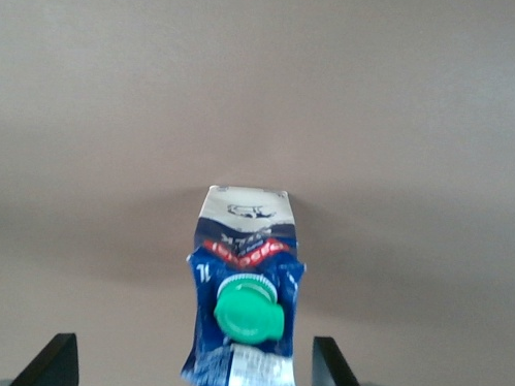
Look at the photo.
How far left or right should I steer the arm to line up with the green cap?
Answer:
Right by 0.9 in
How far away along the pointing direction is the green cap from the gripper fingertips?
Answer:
1.5 in
